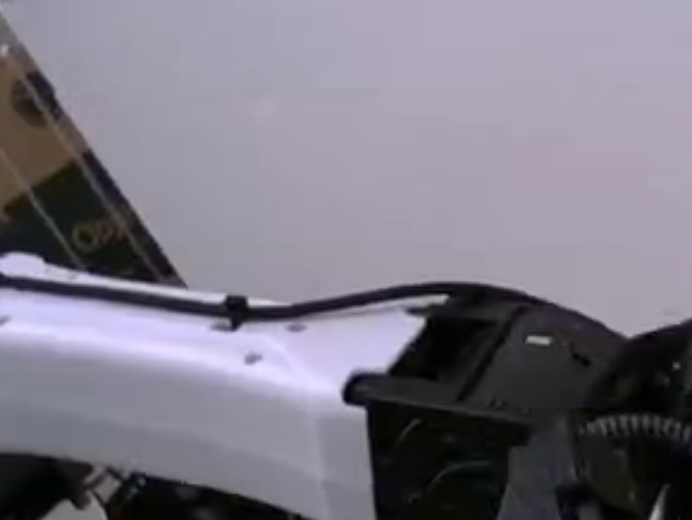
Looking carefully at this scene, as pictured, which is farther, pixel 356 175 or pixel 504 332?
pixel 356 175

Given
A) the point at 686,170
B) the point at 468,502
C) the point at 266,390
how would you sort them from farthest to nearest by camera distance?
the point at 686,170, the point at 266,390, the point at 468,502

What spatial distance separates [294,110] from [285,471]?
58.0cm

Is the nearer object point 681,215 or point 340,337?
point 340,337

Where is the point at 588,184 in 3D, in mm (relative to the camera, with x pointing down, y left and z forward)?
(-65, -208, 790)

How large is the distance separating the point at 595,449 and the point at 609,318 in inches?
26.39

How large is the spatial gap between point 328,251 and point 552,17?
0.28 m

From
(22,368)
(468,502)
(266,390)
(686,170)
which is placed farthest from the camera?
(686,170)

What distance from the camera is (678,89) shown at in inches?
29.85

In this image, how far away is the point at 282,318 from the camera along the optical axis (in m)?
0.30

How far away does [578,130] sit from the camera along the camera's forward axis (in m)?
0.78

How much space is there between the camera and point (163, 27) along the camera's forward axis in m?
0.83

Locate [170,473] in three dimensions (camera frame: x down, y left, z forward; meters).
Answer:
(0.068, 0.055, 0.305)

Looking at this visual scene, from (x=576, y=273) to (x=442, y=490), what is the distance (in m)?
0.59

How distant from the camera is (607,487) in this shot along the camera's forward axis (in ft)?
0.53

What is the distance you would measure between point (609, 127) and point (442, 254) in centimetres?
18.0

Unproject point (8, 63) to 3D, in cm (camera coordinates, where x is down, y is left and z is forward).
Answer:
(-53.8, 92.1, 282.1)

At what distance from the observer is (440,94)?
2.616 feet

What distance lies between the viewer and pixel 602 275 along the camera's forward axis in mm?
805

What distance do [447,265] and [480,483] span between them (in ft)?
1.95

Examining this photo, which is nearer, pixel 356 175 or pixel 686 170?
pixel 686 170

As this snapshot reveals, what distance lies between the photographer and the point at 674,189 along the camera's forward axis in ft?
2.55

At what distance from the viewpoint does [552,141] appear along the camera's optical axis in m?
0.79
